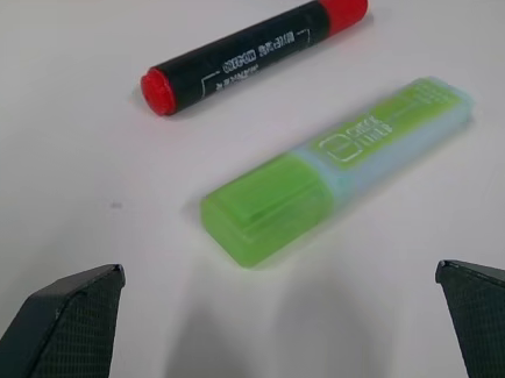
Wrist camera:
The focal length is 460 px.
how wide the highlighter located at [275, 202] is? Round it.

1 in

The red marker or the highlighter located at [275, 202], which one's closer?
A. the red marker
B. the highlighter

B

